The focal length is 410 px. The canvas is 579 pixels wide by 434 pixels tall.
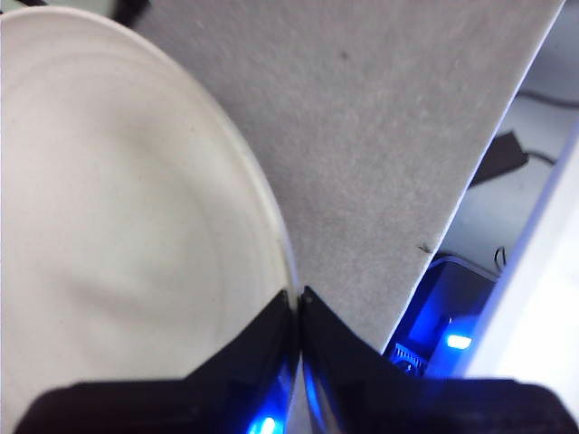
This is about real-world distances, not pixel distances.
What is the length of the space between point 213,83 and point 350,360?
29.8cm

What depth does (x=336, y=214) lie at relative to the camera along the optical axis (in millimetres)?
305

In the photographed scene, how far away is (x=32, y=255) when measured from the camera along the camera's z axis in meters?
0.18

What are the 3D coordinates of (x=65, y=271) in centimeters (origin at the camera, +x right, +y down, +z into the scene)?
(-9.9, 2.3, 17.8)

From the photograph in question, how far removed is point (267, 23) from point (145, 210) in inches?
9.59

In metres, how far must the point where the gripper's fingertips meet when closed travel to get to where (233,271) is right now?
0.03

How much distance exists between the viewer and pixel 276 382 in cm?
9.4

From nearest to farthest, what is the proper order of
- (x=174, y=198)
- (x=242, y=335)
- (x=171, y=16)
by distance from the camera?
(x=242, y=335) → (x=174, y=198) → (x=171, y=16)

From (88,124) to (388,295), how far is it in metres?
0.22

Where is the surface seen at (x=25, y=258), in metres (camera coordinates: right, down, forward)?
(-0.118, 0.018, 0.180)

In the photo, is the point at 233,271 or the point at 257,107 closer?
the point at 233,271

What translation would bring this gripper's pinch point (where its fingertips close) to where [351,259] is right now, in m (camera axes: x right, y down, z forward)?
(0.040, 0.004, 0.167)

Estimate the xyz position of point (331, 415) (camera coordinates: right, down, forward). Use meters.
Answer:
(0.007, 0.038, 0.080)

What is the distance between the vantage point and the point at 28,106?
0.16 m

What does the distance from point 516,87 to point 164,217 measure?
0.906ft

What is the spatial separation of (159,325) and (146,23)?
288 millimetres

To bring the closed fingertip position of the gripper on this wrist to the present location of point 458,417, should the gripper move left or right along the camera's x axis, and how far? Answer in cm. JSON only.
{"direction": "right", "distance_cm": 2.0}

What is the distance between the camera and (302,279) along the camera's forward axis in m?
0.30

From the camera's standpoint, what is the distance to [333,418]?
7.8 centimetres

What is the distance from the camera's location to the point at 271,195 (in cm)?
14.0

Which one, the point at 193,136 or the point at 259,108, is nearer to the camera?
the point at 193,136

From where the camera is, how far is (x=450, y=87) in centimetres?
31.6

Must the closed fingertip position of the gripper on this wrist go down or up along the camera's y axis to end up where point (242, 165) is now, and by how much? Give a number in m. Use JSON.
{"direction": "up", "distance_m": 0.045}

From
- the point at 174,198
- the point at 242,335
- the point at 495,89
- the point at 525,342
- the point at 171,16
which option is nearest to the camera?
the point at 242,335

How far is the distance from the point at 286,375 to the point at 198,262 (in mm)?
67

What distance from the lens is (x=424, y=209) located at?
30.0cm

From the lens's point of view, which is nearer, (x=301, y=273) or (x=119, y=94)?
(x=119, y=94)
